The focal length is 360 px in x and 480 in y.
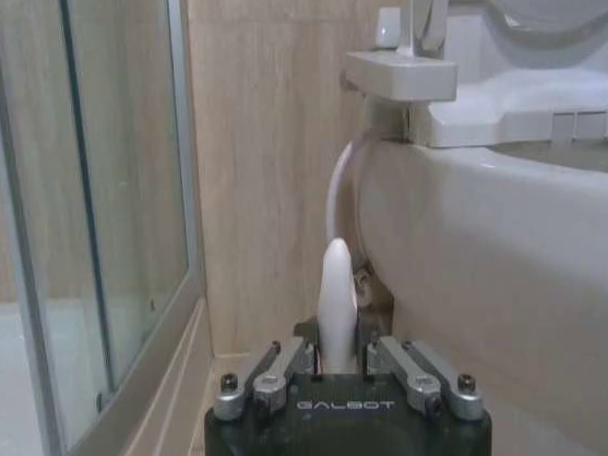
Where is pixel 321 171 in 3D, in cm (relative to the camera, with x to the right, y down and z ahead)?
(3.6, -9.2, 76.6)

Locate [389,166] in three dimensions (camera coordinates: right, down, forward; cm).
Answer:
(13.3, -7.4, 55.1)

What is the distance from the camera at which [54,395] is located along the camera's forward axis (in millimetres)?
397

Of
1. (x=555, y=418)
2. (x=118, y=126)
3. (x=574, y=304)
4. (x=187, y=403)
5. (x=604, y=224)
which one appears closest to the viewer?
(x=604, y=224)

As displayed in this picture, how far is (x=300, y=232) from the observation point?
2.554 ft

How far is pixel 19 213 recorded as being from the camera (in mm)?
359

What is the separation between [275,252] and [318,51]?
33.2 centimetres

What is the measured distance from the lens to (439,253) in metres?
0.430

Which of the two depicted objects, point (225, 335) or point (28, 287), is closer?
point (28, 287)

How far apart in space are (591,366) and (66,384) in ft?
1.765

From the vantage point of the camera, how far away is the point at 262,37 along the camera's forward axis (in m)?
0.726

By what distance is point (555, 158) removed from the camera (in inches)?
19.03

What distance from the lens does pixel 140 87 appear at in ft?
2.146

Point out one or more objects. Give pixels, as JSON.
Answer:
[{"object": "glass shower door", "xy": [81, 175]}, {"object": "toilet brush", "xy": [336, 304]}]

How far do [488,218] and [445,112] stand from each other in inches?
6.06

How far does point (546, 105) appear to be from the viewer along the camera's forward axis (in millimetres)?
467

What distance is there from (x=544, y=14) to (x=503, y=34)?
0.179 feet

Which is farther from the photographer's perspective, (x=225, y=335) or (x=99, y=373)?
(x=225, y=335)
